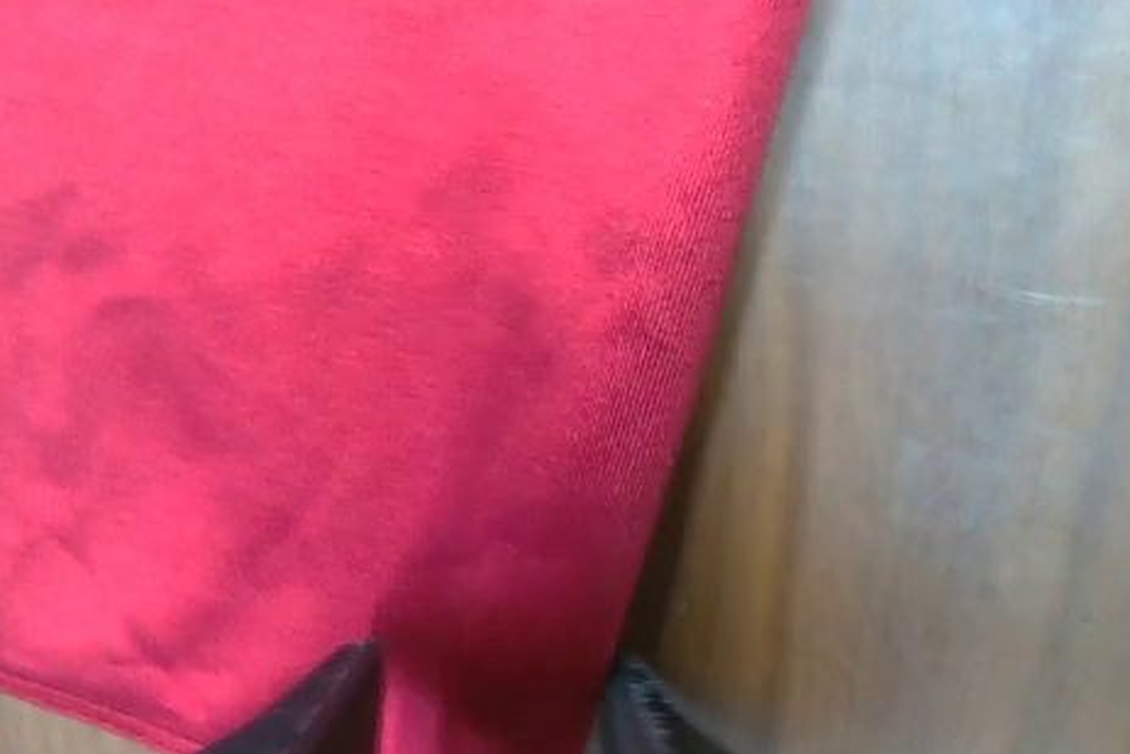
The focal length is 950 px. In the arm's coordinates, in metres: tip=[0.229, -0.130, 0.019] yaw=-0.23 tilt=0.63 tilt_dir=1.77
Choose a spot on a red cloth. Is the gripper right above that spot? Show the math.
Red cloth: pixel (237, 286)
Going straight down, the gripper lands at: (497, 661)
Offset right in the image ~ -0.043 m
Offset up in the image ~ 0.058 m
Image right, in the arm's axes = (cos(yaw), sin(yaw)) = (cos(-0.23), sin(-0.23)) = (0.974, -0.228)
Image up, in the arm's axes = (-sin(yaw), cos(yaw)) = (0.228, 0.974)
Move = offset right * image right + offset up * image up = -0.043 * (0.974, -0.228) + 0.058 * (0.228, 0.974) = (-0.029, 0.066) m
Goal = tip + move = (0.229, -0.130) + (-0.029, 0.066) = (0.200, -0.064) m
Distance to move = sqrt((-0.029)**2 + 0.066**2) = 0.072 m
Lined up (within 0.02 m)? 0.072 >= 0.02, so no
